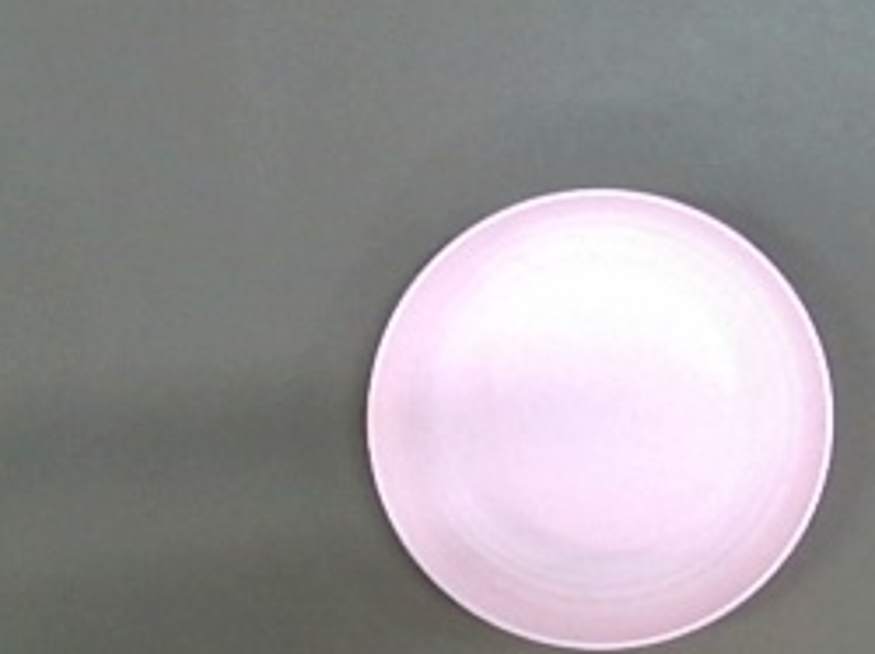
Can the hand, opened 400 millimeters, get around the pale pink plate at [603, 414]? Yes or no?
yes
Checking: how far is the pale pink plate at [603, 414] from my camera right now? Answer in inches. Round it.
23
